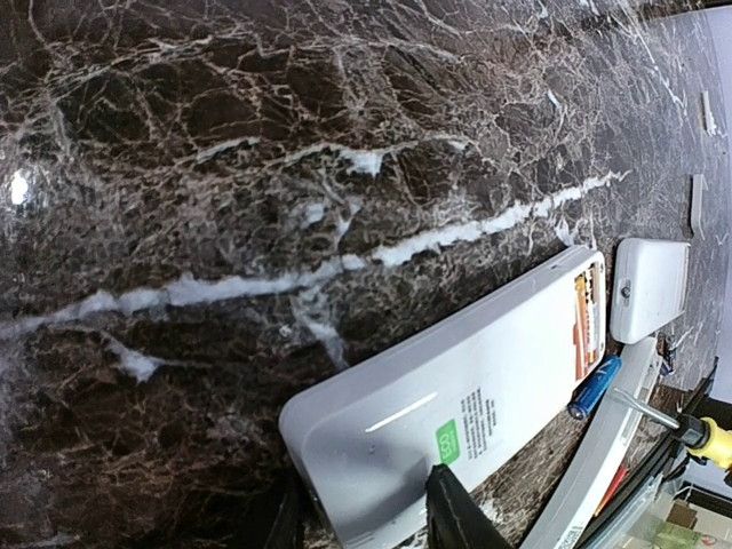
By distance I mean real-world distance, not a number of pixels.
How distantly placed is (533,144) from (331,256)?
0.293ft

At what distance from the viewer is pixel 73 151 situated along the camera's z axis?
0.202 feet

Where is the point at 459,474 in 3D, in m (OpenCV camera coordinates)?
(0.030, 0.058, 0.102)

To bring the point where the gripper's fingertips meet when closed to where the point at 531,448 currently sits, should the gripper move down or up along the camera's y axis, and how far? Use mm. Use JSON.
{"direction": "down", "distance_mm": 23}

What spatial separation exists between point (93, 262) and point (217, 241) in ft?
0.089

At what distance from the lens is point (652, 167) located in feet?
0.648

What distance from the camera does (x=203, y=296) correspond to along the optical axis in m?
0.079

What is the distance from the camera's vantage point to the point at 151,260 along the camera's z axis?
73 millimetres

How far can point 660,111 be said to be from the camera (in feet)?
0.676

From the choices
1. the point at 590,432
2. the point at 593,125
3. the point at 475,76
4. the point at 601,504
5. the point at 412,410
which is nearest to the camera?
the point at 412,410

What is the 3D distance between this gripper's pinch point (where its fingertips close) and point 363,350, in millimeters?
36

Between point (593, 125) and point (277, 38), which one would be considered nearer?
point (277, 38)

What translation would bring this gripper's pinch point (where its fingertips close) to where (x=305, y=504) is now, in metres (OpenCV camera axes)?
(-0.017, 0.010, 0.005)

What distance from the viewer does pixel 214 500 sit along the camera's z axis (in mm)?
84

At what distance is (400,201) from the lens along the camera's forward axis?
101 mm

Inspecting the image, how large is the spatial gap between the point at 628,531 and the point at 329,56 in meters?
0.538

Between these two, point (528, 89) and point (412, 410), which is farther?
point (528, 89)

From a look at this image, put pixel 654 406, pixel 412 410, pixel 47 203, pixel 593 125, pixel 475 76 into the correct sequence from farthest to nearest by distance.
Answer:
pixel 654 406 → pixel 593 125 → pixel 475 76 → pixel 412 410 → pixel 47 203

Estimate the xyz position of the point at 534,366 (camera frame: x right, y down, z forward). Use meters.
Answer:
(0.056, 0.029, 0.113)

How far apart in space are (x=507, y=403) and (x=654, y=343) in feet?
0.462

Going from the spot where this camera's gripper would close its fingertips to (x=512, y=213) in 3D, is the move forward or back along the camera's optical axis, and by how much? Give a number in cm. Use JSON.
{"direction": "forward", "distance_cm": 3.2}

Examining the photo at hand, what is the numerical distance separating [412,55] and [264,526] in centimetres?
12.0

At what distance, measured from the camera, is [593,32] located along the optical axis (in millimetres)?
150

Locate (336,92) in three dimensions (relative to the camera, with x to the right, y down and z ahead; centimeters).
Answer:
(-0.5, -4.5, 8.8)

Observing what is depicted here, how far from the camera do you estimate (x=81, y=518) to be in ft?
0.219

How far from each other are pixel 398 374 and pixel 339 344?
0.058ft

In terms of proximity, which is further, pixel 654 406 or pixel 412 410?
pixel 654 406
